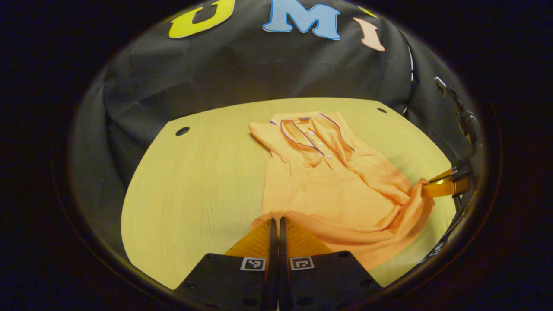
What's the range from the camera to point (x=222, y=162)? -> I'd estimate 28.4 cm.
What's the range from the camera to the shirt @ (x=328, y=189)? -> I'd estimate 22.0 cm.
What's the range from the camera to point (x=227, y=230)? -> I'd estimate 17.6 cm.
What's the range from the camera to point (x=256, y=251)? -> I'd estimate 7.8 cm.
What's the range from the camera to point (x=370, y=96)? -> I'd estimate 56.9 cm.
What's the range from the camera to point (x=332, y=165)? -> I'd estimate 25.8 cm.
